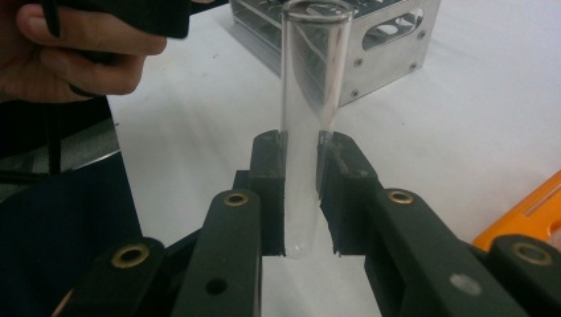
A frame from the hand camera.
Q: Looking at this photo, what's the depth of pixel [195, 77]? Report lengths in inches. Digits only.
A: 12.6
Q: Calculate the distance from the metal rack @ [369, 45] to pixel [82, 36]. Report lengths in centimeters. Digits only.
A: 19.5
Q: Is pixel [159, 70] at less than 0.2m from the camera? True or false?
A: False
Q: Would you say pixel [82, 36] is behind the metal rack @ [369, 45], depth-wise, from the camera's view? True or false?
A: False
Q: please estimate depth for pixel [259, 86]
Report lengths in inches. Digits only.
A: 11.5
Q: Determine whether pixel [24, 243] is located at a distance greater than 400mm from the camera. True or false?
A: False
